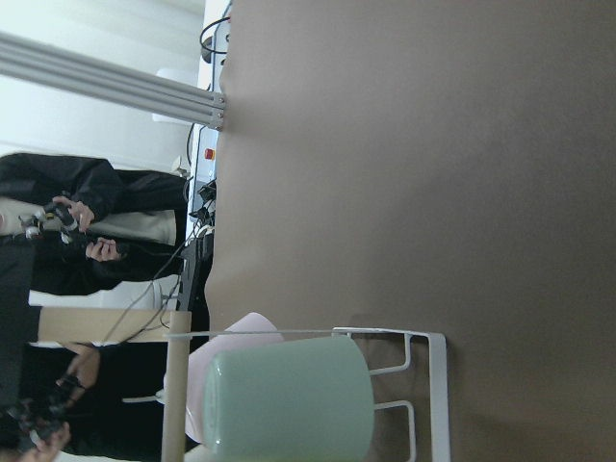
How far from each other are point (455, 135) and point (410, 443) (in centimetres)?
24.8

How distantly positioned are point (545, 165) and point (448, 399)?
17.8cm

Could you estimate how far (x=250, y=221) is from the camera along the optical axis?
67.8 centimetres

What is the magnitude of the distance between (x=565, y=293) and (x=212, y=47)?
72.0cm

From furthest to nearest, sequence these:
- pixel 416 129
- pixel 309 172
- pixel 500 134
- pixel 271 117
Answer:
pixel 271 117 > pixel 309 172 > pixel 416 129 > pixel 500 134

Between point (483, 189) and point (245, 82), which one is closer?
point (483, 189)

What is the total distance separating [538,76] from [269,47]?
0.390 meters

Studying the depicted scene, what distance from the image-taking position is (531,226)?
9.91 inches

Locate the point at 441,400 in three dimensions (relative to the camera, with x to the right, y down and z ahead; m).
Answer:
(0.095, 0.119, 0.319)

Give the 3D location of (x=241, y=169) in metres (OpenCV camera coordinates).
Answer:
(-0.105, -0.100, 0.698)

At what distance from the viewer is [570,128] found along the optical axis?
0.227 metres

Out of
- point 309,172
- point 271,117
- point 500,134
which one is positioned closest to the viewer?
point 500,134

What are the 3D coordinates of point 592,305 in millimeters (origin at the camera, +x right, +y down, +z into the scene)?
(143, 36, 225)

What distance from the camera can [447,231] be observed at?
1.021ft

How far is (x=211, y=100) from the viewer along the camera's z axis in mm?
795

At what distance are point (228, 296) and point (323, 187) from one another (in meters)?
0.430

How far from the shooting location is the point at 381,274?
0.386 metres

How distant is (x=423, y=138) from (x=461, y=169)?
0.044m

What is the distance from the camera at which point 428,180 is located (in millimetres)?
323

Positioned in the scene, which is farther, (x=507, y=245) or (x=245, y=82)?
(x=245, y=82)

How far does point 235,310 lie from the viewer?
795mm

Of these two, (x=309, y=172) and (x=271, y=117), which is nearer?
(x=309, y=172)

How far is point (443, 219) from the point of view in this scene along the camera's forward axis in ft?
1.030
